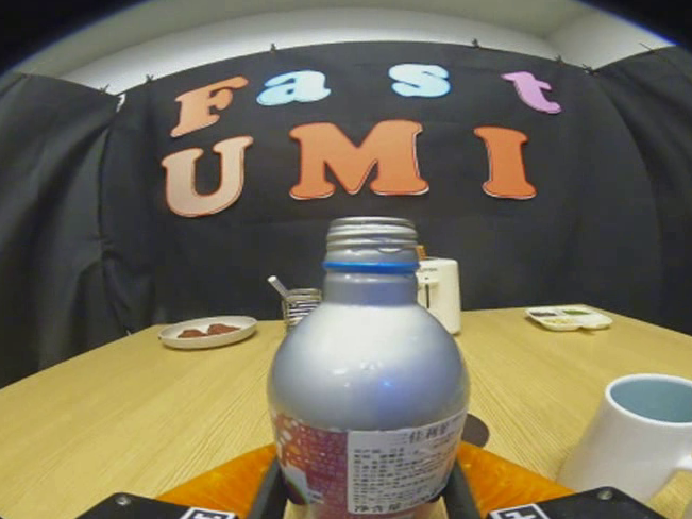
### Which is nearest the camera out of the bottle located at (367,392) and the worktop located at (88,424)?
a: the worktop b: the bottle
b

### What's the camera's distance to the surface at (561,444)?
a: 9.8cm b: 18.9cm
b

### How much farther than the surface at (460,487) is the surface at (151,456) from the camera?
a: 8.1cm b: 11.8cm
b

